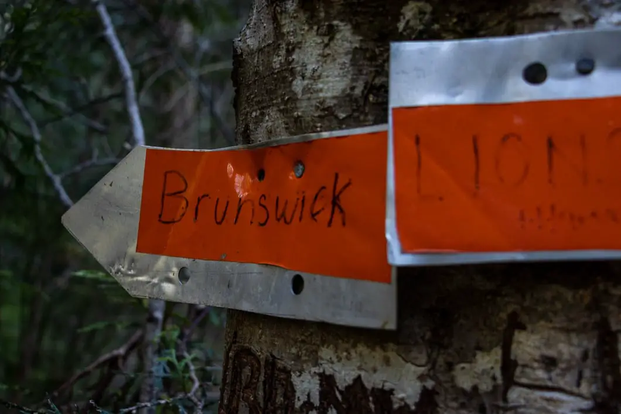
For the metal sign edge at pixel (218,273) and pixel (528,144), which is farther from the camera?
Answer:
the metal sign edge at pixel (218,273)
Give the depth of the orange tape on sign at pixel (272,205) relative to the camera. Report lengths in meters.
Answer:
0.348 meters
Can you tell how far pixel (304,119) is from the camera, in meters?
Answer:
0.339 meters
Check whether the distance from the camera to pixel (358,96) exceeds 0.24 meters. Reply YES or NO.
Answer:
YES
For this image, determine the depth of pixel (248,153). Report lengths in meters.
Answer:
0.363 meters
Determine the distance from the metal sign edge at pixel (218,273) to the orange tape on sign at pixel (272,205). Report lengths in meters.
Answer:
0.045 meters
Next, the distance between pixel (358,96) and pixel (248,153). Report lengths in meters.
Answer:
0.065 meters
